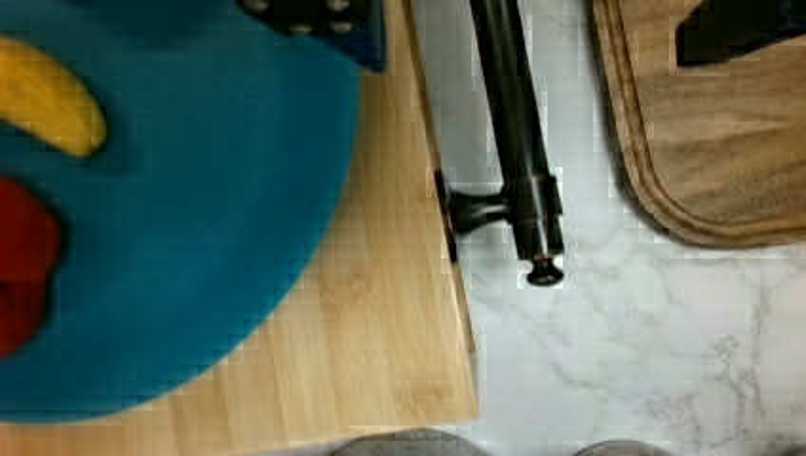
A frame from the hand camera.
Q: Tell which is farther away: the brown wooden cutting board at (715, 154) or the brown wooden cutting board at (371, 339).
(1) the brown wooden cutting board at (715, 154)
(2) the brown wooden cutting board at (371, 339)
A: 1
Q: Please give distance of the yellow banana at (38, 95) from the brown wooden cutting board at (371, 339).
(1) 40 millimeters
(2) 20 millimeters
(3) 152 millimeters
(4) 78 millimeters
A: 3
